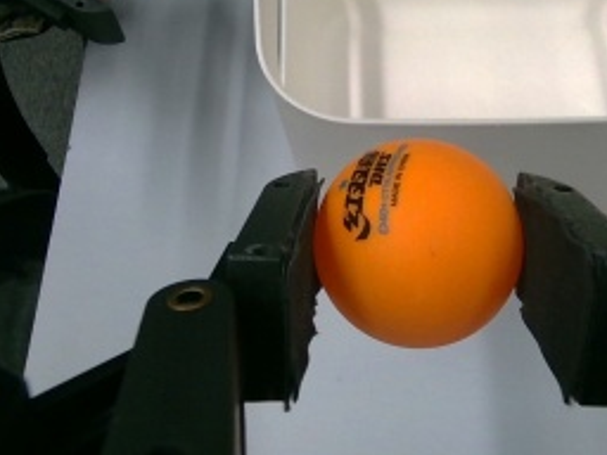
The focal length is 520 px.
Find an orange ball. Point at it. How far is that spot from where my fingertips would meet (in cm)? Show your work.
Where the fingertips would meet: pixel (405, 202), depth ≈ 11.2 cm
Orange ball: pixel (418, 228), depth ≈ 8.1 cm
Ahead = object depth − fingertip depth = 8.1 − 11.2 = -3.1 cm
Right of the fingertips ≈ 0.0 cm
Down from the fingertips ≈ 0.2 cm
Distance = √(ahead² + right² + down²) = √((-3.1)² + 0.0² + 0.2²) = 3.1 cm
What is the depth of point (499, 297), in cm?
8.8
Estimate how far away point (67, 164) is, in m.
0.326
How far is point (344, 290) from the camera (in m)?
0.087
